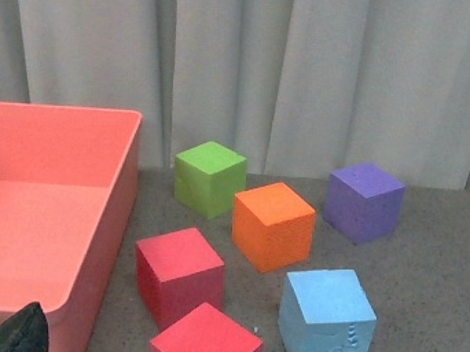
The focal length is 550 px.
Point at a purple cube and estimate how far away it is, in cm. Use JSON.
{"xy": [364, 198], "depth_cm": 57.8}
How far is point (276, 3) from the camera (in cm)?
62.8
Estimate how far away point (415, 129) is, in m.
0.684
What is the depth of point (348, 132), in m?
0.705
